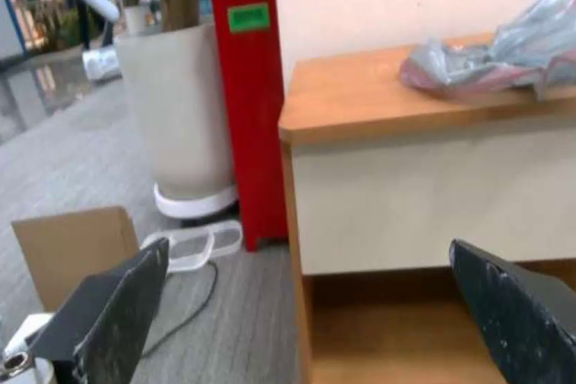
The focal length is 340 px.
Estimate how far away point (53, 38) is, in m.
5.116
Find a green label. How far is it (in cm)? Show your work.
Location: (247, 17)
Edge pixels: (228, 20), (269, 14)
Size in pixels = √((269 - 228)² + (20 - 14)²) = 41 px
True size ≈ 9.8 cm
Distance = focal length × true size / size in pixels = 340 × 9.8 / 41 = 81.3 cm
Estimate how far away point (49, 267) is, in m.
0.911
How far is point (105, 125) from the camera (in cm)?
240.6
